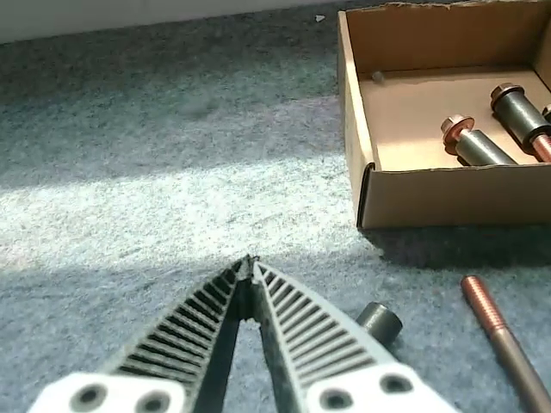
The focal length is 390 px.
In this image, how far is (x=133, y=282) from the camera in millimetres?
213

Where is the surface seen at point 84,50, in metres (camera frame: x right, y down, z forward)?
(-0.187, -0.153, 0.383)

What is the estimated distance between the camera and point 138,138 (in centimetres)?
29.1

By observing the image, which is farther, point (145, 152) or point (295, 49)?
point (295, 49)

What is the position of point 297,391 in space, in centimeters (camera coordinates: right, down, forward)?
(0.4, 3.7, 7.8)

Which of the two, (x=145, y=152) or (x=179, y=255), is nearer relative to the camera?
(x=179, y=255)

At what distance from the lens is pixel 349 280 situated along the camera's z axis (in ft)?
0.658

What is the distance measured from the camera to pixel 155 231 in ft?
0.766

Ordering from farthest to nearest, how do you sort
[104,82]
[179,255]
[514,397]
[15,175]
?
[104,82] > [15,175] > [179,255] > [514,397]

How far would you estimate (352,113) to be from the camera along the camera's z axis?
212 mm

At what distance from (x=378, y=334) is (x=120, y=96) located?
0.277 m

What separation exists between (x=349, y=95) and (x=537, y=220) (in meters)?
0.122

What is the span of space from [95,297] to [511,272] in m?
0.215

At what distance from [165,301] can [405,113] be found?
0.201 meters

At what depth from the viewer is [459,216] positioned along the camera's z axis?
207 millimetres

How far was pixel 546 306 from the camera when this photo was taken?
0.598 ft

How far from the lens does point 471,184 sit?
0.609 ft

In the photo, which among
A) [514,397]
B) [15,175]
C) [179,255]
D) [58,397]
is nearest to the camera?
[58,397]

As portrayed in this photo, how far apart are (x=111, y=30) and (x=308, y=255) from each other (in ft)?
1.112

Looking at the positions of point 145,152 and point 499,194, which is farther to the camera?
point 145,152

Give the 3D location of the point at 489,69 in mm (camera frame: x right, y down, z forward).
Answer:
(163, -104, 296)

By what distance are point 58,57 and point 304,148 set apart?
0.278 m

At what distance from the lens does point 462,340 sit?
0.579ft
